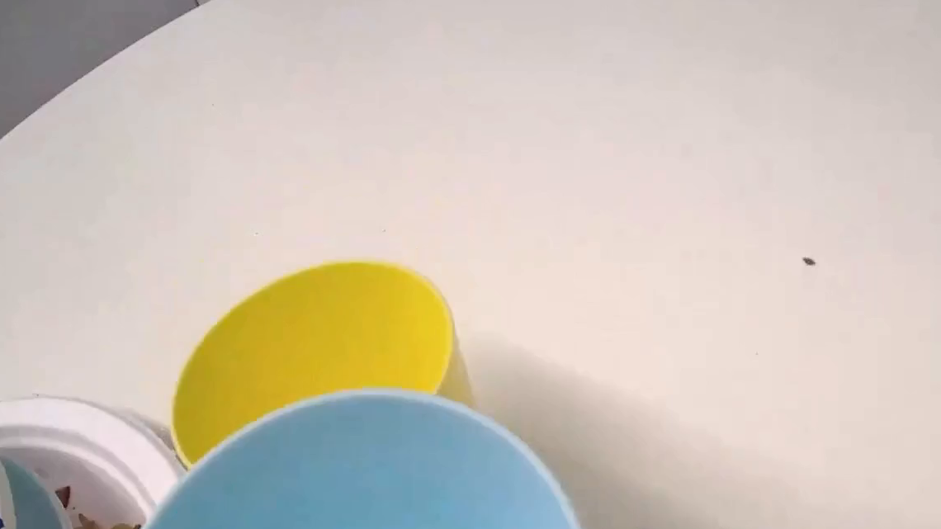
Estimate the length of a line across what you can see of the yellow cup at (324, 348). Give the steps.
Real size ≈ 7.6 cm
Endpoints: (178, 381), (452, 321)
Size in pixels = sqrt((452 - 178)^2 + (381 - 321)^2) = 280 px
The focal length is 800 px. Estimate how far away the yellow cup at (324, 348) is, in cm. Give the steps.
Distance from the camera = focal length * real size / size in pixels = 800 * 7.6 / 280 = 21.7 cm
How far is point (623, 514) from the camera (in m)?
0.255
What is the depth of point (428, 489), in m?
0.165
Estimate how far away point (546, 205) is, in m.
0.360
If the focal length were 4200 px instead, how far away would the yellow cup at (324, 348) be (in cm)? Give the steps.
Distance from the camera = focal length * real size / size in pixels = 4200 * 7.6 / 280 = 114.0 cm
